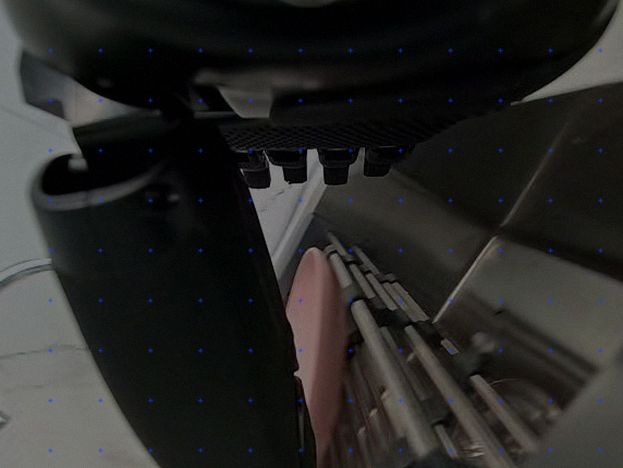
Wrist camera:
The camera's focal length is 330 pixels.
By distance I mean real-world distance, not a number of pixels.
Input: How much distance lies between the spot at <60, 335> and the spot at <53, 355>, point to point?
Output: 34 mm
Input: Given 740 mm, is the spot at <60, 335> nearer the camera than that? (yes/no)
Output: Yes
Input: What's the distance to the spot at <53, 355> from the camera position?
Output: 495 mm
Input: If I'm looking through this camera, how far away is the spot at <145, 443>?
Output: 64 mm
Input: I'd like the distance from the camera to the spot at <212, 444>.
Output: 63 mm
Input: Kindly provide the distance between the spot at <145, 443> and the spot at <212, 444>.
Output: 14 mm
